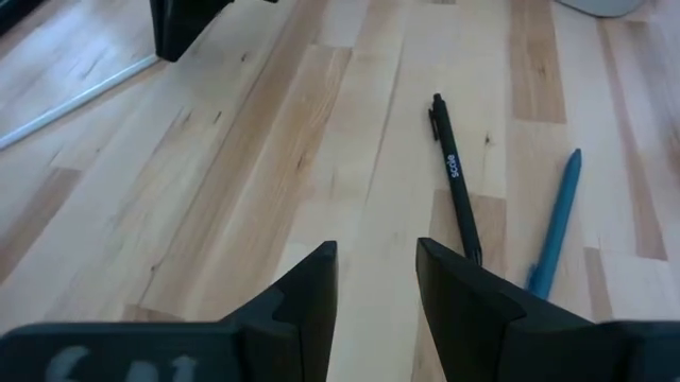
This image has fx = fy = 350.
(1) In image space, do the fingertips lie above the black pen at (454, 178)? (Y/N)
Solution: N
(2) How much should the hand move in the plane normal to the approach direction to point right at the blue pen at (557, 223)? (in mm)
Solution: 121 right / 33 down
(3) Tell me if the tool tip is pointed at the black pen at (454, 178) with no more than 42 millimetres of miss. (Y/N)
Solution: N
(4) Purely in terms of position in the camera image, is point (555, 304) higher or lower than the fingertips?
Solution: lower
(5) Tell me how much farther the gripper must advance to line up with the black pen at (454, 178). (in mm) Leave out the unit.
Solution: 124
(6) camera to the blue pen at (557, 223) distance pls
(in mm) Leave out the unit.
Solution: 209
